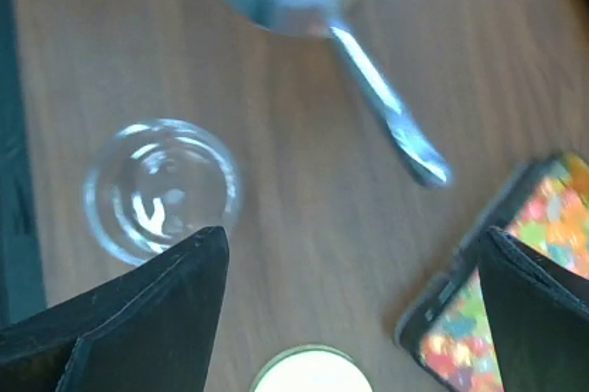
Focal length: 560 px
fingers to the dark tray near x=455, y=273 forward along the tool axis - 3.8 inches
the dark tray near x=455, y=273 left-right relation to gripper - right
